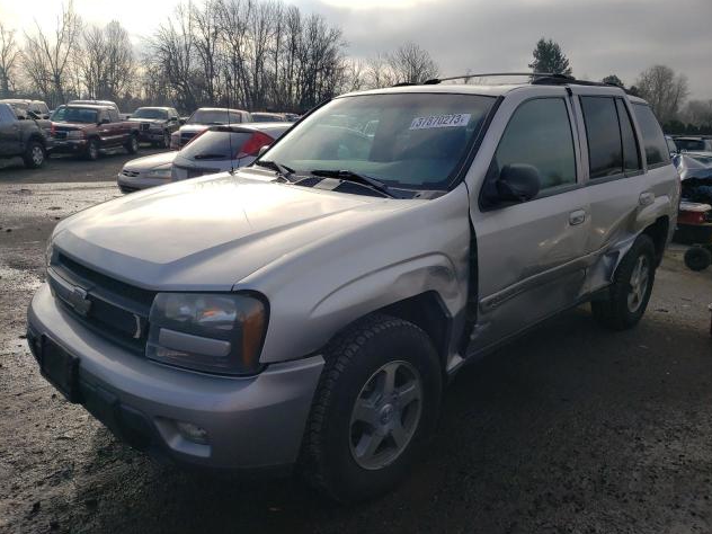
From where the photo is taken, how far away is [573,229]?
141 inches

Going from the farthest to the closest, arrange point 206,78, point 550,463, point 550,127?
1. point 206,78
2. point 550,127
3. point 550,463

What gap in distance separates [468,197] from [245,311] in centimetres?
132

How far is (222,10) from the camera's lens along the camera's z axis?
4201cm

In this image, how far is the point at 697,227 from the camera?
8.01m

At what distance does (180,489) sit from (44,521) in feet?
1.82

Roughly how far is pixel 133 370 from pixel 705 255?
734cm

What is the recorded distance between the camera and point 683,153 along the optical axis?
481 inches

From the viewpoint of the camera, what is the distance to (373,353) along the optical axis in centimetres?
238

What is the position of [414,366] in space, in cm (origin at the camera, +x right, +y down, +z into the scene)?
(26, 44, 263)

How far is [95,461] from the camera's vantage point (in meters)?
2.90

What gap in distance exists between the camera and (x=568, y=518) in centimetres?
256

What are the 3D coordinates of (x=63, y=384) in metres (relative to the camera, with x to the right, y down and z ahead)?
(-1.23, 0.50, 2.49)

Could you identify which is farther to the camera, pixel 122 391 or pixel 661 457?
pixel 661 457

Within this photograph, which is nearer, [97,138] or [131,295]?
[131,295]

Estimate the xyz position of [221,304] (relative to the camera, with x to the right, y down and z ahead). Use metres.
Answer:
(-0.49, 0.14, 2.13)

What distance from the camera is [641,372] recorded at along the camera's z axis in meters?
4.15

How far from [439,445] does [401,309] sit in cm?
88

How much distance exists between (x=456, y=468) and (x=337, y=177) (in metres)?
1.62

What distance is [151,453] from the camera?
2255mm

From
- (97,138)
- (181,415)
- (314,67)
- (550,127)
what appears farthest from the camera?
(314,67)

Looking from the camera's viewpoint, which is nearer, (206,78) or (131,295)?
(131,295)

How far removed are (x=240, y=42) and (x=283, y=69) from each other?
450cm
